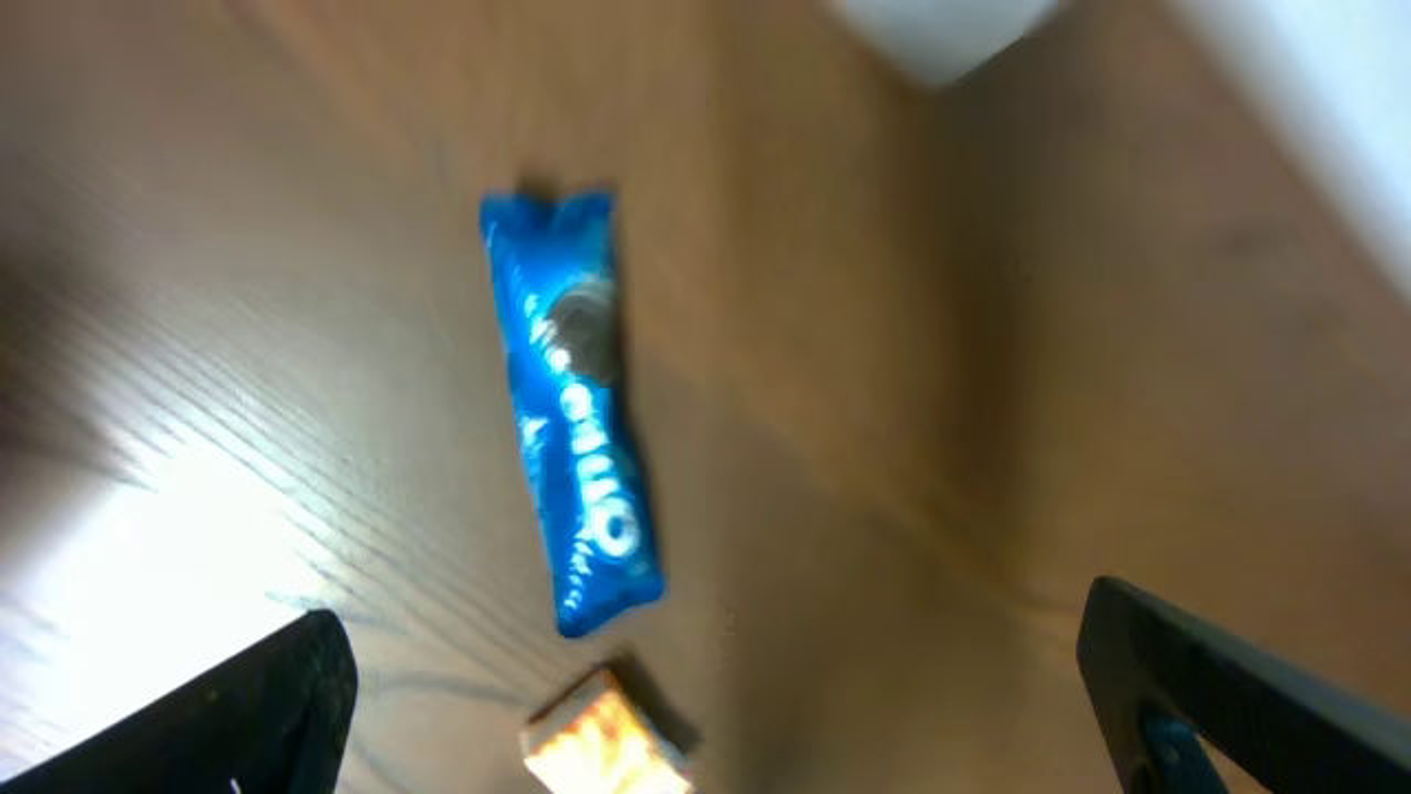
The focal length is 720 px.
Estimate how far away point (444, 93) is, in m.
0.31
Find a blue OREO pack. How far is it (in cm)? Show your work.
Location: (545, 239)
Edge pixels: (544, 201), (601, 623)
Span in pixels = sqrt((601 - 544)^2 + (623 - 201)^2) = 426 px
Actual span ≈ 20.0 cm
Distance = focal length * actual span / span in pixels = 720 * 20.0 / 426 = 33.8 cm
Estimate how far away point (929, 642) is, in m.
0.42
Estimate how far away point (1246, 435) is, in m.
0.46
